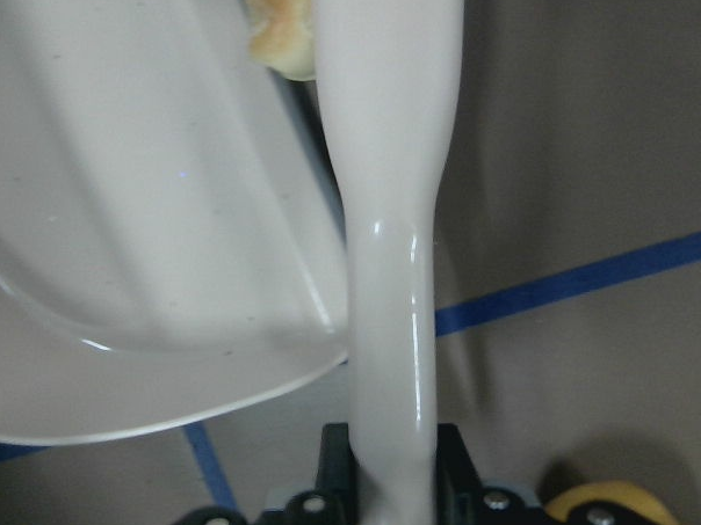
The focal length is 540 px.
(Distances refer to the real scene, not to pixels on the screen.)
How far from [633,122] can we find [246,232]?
0.142 metres

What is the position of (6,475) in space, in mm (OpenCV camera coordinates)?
(-160, 100, 250)

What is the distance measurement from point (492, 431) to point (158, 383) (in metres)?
0.130

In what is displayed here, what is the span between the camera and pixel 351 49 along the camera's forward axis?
5.03 inches

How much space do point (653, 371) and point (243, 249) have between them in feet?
0.521

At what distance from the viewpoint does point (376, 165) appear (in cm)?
13.1

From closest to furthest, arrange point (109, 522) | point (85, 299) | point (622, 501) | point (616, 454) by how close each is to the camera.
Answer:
point (622, 501) → point (616, 454) → point (85, 299) → point (109, 522)

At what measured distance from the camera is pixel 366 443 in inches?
5.16

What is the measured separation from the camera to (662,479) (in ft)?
0.659

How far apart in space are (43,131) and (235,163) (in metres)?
0.078

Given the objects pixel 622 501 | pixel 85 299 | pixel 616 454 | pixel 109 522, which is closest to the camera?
pixel 622 501

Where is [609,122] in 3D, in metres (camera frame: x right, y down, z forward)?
(0.087, -0.047, 0.180)

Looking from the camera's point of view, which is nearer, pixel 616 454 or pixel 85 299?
pixel 616 454

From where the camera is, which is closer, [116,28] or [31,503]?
[116,28]

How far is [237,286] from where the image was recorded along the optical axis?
0.693 feet

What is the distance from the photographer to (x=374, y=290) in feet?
0.429

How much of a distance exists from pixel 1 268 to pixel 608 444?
25.3 centimetres

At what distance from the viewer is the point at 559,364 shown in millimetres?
198

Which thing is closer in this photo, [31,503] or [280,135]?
[280,135]

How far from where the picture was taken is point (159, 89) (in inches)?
7.87

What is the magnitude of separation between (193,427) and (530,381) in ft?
0.456

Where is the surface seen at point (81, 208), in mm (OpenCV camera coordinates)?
(-107, -22, 215)

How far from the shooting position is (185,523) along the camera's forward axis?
0.344 ft
